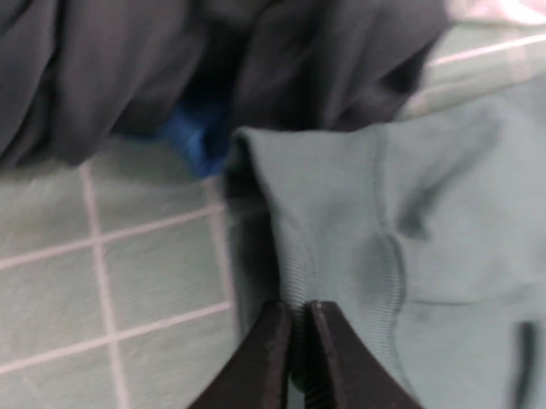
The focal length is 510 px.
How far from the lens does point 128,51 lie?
0.566 feet

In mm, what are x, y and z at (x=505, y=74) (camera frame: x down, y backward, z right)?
(-61, -240, 110)

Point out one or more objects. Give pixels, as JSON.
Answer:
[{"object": "sleeve cuff", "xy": [320, 228]}]

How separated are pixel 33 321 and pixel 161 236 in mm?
61

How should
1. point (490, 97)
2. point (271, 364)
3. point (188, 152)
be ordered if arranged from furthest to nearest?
point (490, 97)
point (188, 152)
point (271, 364)

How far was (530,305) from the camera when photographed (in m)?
0.22

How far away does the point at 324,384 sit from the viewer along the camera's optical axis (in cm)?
8.7

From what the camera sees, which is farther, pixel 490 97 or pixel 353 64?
pixel 490 97

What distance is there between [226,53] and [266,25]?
19mm

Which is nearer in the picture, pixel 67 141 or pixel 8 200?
pixel 67 141

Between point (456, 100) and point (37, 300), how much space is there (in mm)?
201

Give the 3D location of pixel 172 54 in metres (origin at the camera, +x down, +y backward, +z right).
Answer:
(-0.052, -0.181, -0.035)

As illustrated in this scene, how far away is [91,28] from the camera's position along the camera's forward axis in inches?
6.46

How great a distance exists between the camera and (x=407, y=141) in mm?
227

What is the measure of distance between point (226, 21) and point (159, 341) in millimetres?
128

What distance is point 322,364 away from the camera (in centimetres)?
9.0

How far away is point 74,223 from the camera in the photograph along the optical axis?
0.724ft

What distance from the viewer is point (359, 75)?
191mm
